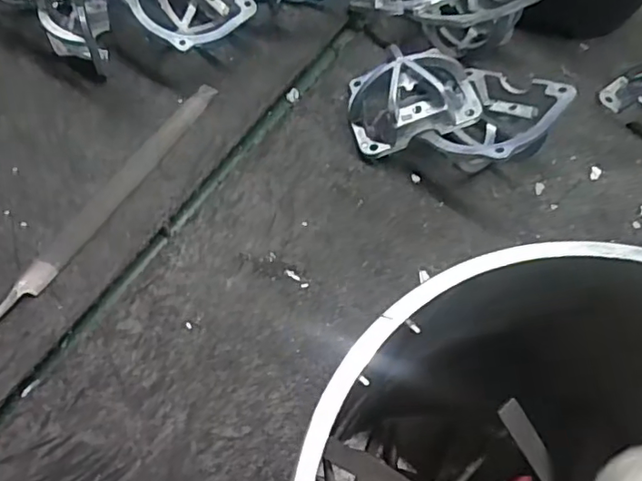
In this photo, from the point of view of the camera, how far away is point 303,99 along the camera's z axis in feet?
1.398

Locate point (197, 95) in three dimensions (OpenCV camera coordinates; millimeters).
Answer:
(-93, -108, 417)

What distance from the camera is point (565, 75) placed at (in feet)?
1.546

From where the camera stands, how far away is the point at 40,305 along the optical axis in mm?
324

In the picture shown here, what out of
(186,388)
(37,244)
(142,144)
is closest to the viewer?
(186,388)

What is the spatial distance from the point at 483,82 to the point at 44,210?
315 millimetres

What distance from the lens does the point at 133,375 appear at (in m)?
0.306

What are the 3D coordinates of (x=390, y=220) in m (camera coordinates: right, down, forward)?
(0.045, -0.013, 0.385)

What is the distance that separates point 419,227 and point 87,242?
21.9cm

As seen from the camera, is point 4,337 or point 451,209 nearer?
point 4,337

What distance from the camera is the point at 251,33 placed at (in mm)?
458

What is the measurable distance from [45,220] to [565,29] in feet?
1.425

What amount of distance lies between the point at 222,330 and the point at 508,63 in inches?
12.48

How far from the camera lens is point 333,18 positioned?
47.3 centimetres

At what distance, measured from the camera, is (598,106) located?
457 mm

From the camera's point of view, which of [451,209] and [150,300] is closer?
[150,300]

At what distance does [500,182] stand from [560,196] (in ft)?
0.135

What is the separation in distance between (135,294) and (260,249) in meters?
0.083

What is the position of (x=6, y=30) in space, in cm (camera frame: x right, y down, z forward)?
(-25.4, -17.0, 43.4)

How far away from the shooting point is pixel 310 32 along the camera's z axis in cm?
46.5

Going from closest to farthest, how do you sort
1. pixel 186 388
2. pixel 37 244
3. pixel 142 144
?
pixel 186 388 → pixel 37 244 → pixel 142 144

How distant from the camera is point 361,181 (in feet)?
1.303
